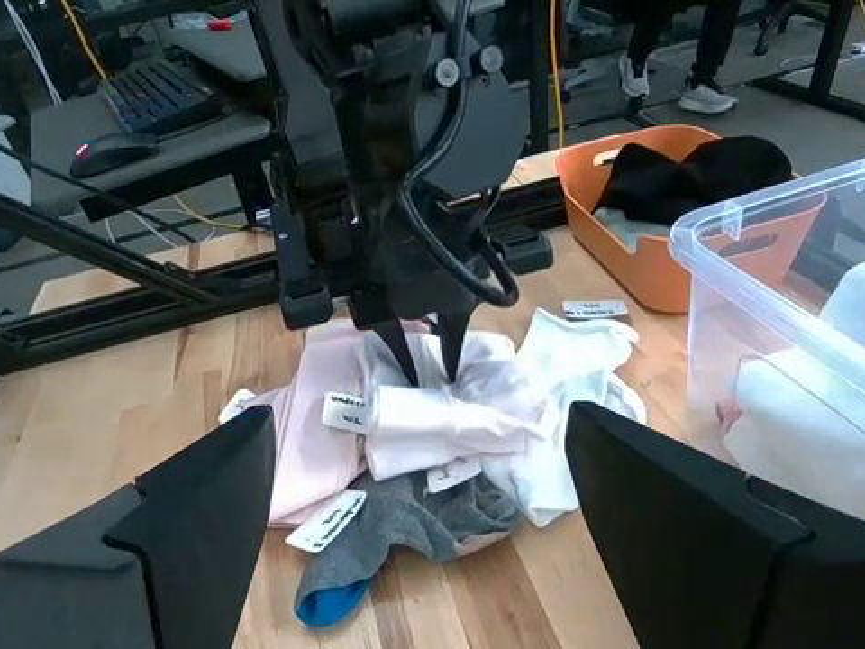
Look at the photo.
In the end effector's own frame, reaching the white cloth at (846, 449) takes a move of 7.8 inches to the right, 3.4 inches down and 4.9 inches forward.
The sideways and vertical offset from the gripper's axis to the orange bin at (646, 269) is 7.9 inches to the right and 2.6 inches down.
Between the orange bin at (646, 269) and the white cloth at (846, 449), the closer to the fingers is the white cloth.
